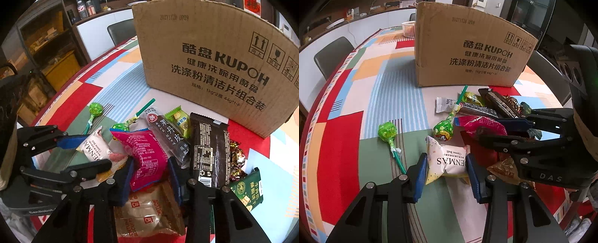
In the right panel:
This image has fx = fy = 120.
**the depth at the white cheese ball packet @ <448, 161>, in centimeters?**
Around 10.1 cm.

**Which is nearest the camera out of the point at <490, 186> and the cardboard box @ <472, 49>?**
The closer one is the point at <490, 186>.

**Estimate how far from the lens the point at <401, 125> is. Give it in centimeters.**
About 15.3 cm from the camera.

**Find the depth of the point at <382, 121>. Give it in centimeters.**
I'd estimate 15.3 cm.

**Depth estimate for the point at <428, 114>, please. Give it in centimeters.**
17.0 cm, roughly.

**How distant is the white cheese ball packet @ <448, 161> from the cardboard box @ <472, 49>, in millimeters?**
Somewhere around 165 mm.

